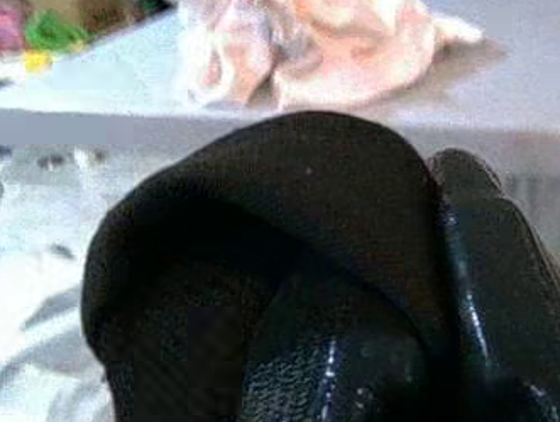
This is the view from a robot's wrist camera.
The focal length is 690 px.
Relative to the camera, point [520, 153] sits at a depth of 49.1 cm.
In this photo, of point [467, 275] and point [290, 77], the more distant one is point [290, 77].
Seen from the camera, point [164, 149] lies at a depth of 54.1 cm.
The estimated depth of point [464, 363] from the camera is 6.0 cm.
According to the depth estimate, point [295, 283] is 7.2 cm from the camera.
